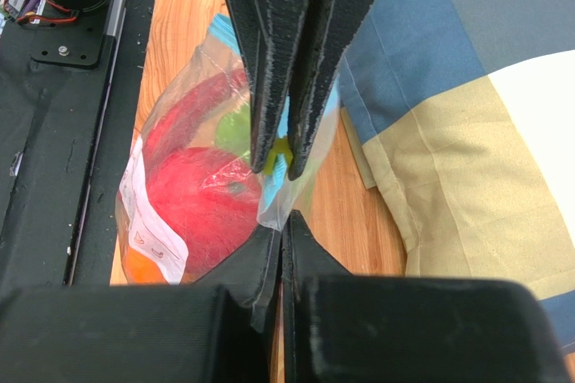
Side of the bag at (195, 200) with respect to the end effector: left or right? Left
